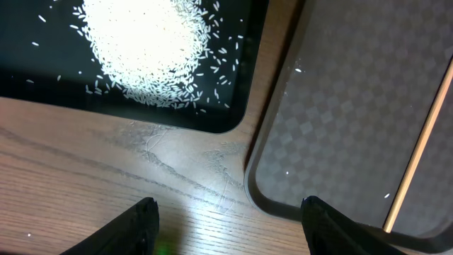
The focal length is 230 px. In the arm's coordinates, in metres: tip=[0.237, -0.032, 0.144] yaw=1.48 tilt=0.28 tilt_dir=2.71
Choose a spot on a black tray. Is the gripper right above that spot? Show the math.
Black tray: at (61, 57)
Spot straight below the gripper: (214, 137)
Gap right in the picture ≈ -0.146 m
Gap up in the picture ≈ 0.076 m
Picture right, in the arm's axes = (cos(yaw), sin(yaw)) = (cos(1.48), sin(1.48)) = (0.091, 0.996)
Picture up, in the arm's axes = (-sin(yaw), cos(yaw)) = (-0.996, 0.091)
Move = gap right × picture right + gap up × picture up = -0.146 × (0.091, 0.996) + 0.076 × (-0.996, 0.091) = (-0.089, -0.138) m
New position = tip + move = (0.237, -0.032) + (-0.089, -0.138) = (0.148, -0.170) m
Length of the move = √((-0.089)² + (-0.138)²) = 0.164 m
Lined up (within 0.02 m)? 0.164 ≥ 0.02, so no
